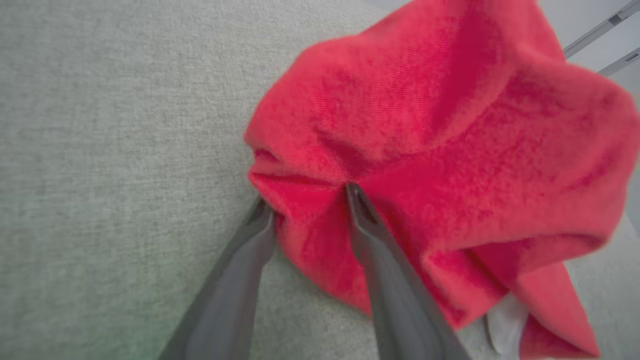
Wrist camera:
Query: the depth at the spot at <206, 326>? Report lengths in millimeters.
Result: About 56 millimeters from the camera.
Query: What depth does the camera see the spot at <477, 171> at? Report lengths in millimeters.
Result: About 83 millimeters from the camera.
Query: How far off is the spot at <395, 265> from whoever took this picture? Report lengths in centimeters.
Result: The camera is 7 centimeters from the spot at <395, 265>.
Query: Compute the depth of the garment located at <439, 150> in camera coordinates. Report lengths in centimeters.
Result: 9 centimeters, roughly.
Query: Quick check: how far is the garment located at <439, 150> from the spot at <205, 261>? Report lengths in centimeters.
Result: Around 9 centimeters.
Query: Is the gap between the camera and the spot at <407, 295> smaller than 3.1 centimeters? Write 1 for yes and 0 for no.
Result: 0
